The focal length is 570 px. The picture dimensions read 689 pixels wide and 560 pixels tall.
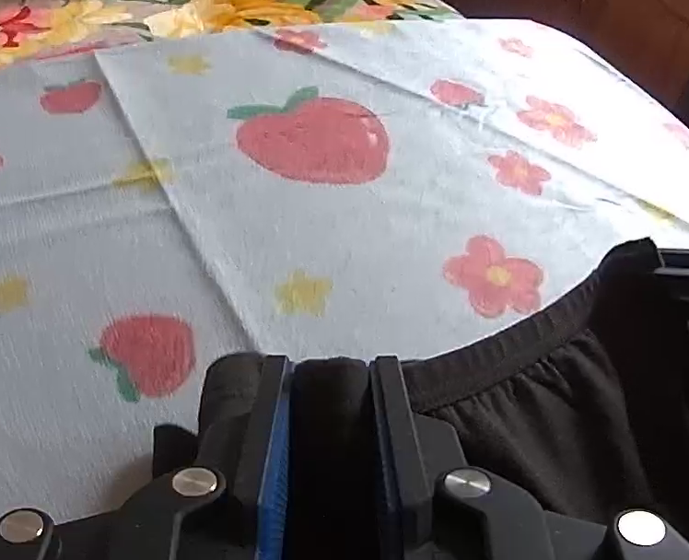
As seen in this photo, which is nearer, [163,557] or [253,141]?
[163,557]

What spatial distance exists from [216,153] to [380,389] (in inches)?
6.76

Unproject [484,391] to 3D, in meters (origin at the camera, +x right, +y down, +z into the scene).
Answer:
(0.044, 0.035, 0.174)

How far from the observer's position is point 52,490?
140 mm

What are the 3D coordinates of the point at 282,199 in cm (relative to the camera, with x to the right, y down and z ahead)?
(-2.6, -3.3, 23.4)

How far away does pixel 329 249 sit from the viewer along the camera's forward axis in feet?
0.722

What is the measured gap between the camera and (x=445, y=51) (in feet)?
1.166

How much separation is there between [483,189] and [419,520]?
20.9 cm

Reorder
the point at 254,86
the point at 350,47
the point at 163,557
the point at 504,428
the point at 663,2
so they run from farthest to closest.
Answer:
the point at 663,2 → the point at 350,47 → the point at 254,86 → the point at 504,428 → the point at 163,557

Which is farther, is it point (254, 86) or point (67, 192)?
point (254, 86)

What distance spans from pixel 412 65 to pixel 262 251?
0.608 feet

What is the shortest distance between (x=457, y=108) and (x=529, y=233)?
0.330 ft

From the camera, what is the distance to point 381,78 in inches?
12.35

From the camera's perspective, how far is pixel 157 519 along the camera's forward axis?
0.070 meters

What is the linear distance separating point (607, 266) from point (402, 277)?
0.083m

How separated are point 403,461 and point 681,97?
4.590ft

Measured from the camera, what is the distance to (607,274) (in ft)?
0.681

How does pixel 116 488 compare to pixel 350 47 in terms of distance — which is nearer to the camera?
pixel 116 488

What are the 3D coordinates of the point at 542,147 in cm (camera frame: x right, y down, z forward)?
(11.0, -7.2, 29.7)

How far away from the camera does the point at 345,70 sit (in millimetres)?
314

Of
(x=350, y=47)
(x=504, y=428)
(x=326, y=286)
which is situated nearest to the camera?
(x=504, y=428)

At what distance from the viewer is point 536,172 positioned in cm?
28.0

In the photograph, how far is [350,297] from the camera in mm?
206
